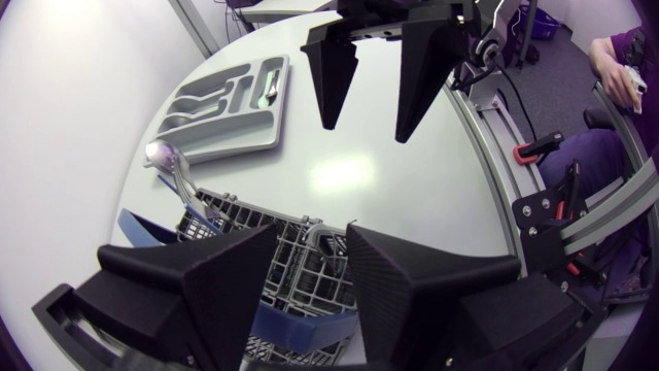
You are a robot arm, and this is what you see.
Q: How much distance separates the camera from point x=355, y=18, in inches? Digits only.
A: 6.1
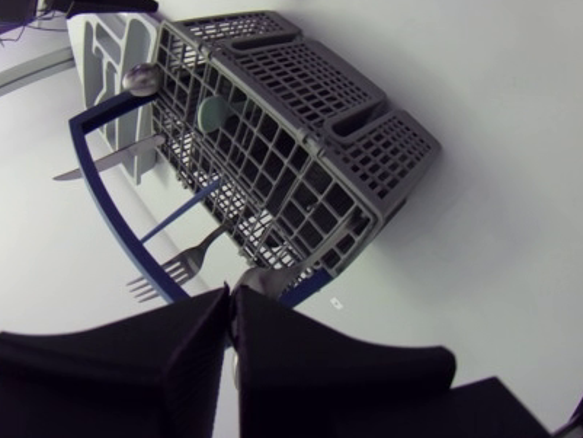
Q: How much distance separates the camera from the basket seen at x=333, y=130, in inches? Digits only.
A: 8.0
